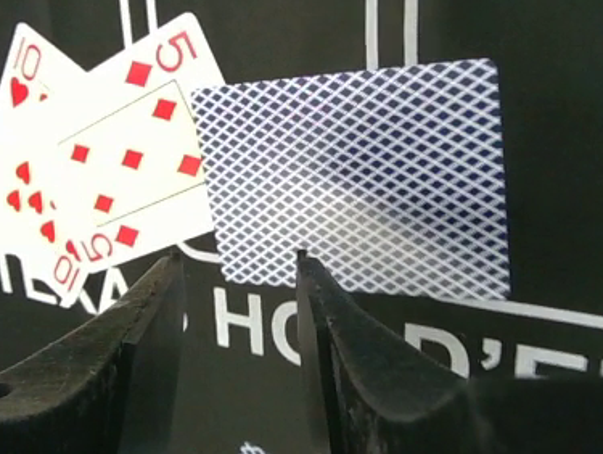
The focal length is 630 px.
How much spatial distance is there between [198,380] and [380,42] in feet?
0.440

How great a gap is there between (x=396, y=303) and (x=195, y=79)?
87 millimetres

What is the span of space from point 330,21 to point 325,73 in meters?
0.013

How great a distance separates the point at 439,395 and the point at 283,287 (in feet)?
0.409

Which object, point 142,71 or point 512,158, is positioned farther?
point 142,71

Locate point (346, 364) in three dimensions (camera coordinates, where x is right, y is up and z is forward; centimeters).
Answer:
(0.6, -1.8, 8.7)

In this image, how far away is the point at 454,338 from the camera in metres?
0.178

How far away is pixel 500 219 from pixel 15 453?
135mm

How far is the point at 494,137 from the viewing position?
155mm

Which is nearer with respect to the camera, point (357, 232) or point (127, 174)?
point (357, 232)

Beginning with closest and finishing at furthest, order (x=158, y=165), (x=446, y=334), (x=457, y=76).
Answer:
1. (x=457, y=76)
2. (x=446, y=334)
3. (x=158, y=165)

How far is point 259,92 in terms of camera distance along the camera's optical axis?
177 millimetres

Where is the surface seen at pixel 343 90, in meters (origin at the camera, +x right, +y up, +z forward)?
(0.011, 0.036, 0.167)

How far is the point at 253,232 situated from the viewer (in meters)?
0.194

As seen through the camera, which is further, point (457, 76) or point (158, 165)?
point (158, 165)

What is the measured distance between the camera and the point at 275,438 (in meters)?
0.220

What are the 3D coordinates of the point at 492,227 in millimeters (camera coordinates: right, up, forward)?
(48, 0, 163)

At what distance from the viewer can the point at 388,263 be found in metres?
0.179

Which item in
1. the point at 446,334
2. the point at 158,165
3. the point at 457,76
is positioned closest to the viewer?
the point at 457,76

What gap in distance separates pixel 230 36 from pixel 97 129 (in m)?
0.062

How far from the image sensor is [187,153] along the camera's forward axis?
19.5 cm

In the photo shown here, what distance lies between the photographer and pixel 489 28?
14.7 cm

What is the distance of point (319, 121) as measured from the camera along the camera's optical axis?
17.3 centimetres
